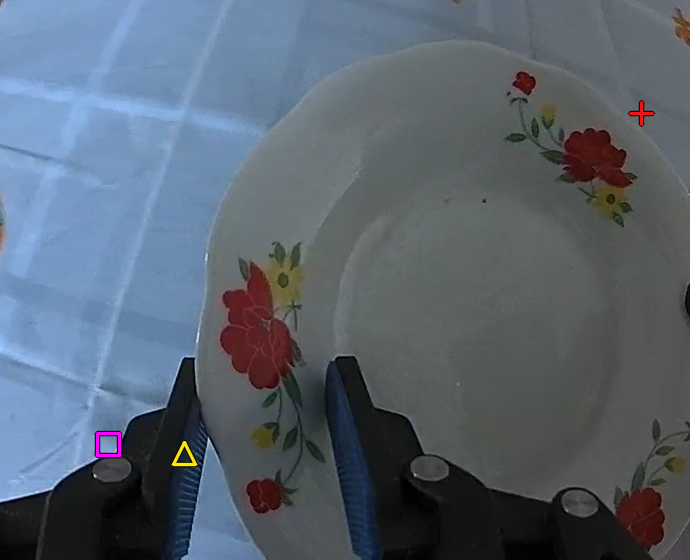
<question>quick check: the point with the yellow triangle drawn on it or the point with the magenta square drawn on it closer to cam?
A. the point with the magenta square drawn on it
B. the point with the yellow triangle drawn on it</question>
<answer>B</answer>
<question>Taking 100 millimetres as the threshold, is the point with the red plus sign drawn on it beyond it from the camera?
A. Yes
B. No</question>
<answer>A</answer>
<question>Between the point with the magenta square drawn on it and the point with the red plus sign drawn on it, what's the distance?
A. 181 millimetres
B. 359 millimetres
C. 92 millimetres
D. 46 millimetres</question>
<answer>B</answer>
